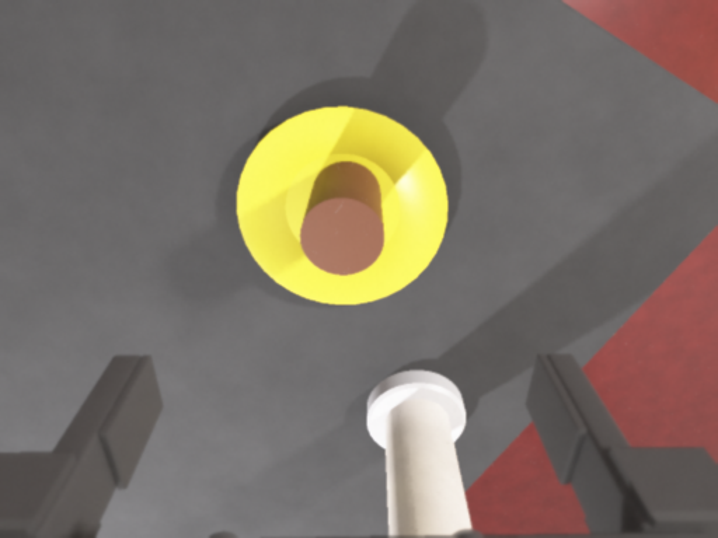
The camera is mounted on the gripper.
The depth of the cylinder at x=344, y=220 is 0.288 meters.
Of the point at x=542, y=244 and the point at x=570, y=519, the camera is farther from the point at x=570, y=519.
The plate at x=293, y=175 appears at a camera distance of 0.353 meters.
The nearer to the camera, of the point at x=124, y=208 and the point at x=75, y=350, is the point at x=124, y=208.
